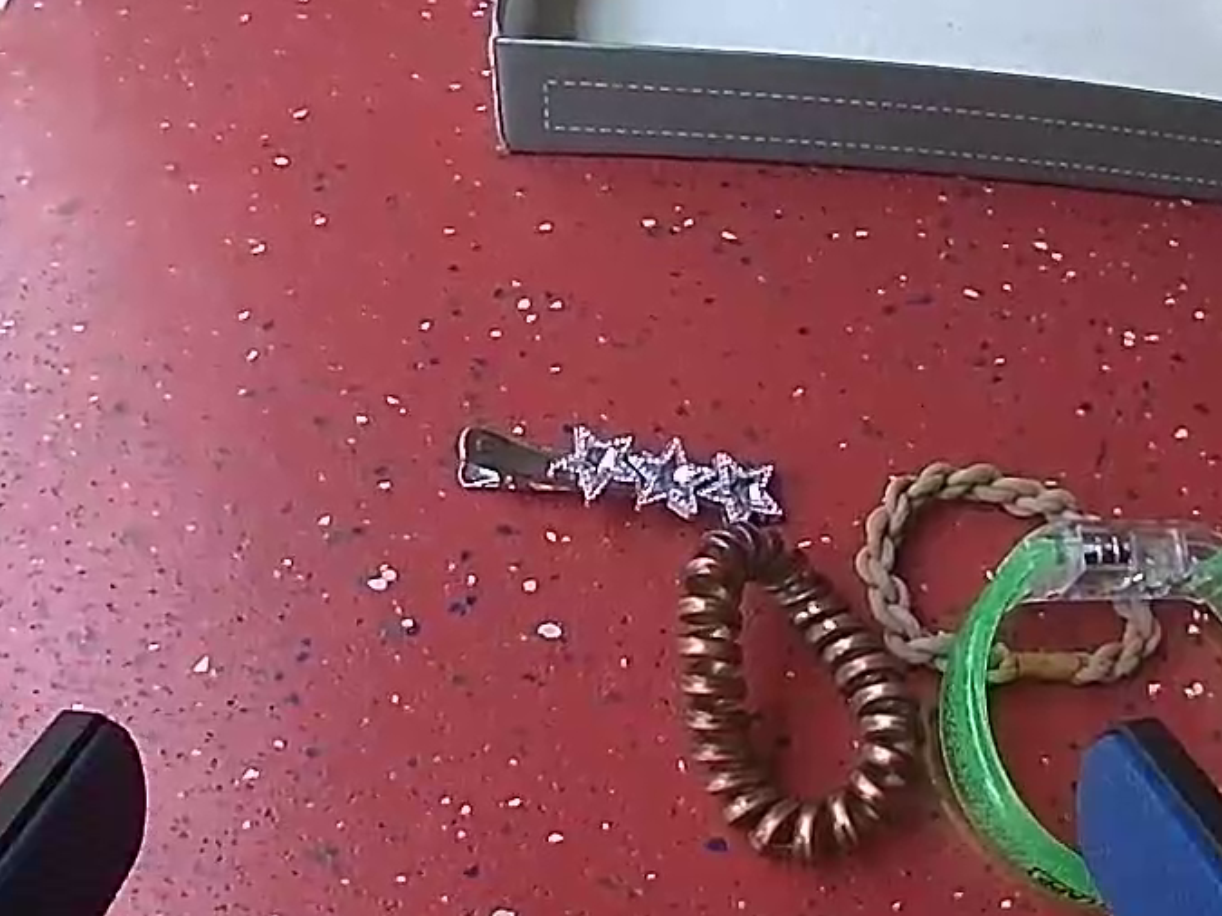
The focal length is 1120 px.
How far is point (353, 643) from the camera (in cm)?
20.0
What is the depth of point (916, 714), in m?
0.176
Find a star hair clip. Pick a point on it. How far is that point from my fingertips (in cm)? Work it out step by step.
Where the fingertips would meet: at (602, 691), depth ≈ 13.1 cm
Star hair clip: at (630, 473), depth ≈ 21.4 cm
Forward = object depth − fingertip depth = 21.4 − 13.1 = 8.3 cm
Right of the fingertips ≈ 0.5 cm
Down from the fingertips ≈ -2.1 cm
Total distance = √(forward² + right² + down²) = √(8.3² + 0.5² + (-2.1)²) = 8.6 cm
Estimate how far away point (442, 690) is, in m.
0.195
